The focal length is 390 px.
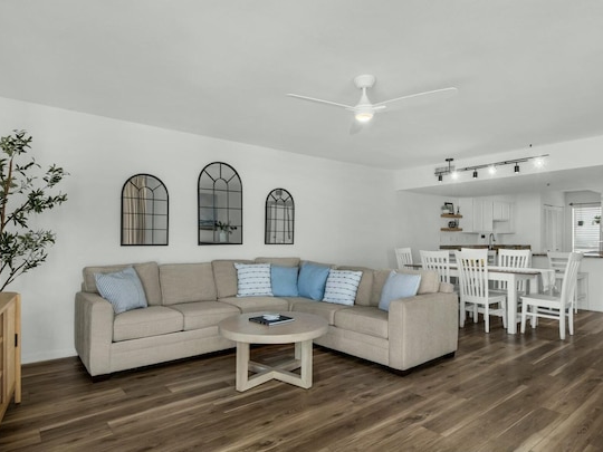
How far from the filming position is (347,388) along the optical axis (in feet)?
10.3

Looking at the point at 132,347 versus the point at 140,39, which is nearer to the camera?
the point at 140,39

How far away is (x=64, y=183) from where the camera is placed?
411cm

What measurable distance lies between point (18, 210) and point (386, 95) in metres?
3.32

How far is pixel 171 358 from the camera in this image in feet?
12.3

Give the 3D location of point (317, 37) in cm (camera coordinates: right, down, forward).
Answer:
(10, -119, 247)

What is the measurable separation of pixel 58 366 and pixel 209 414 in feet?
6.33

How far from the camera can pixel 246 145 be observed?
17.7ft

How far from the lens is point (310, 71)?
2.99 m

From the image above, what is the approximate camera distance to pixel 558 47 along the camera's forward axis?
8.24 ft

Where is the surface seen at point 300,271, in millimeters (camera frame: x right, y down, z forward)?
(-2, 587, 5024)

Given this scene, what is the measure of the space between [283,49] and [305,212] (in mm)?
3509

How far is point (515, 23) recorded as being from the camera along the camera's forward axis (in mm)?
2256

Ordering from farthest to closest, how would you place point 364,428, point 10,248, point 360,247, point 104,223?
point 360,247 → point 104,223 → point 10,248 → point 364,428

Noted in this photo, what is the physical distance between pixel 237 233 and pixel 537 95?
3.73 metres

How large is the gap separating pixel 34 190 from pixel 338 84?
10.2 feet

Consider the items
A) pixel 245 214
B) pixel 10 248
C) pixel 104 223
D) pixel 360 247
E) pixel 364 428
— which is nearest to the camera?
pixel 364 428

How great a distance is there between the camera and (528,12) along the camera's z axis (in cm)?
214

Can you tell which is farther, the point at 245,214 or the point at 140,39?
the point at 245,214

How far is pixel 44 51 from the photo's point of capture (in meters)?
2.83

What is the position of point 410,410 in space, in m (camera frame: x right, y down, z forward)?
(0.78, 1.31, 2.76)

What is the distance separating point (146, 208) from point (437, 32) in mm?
3571
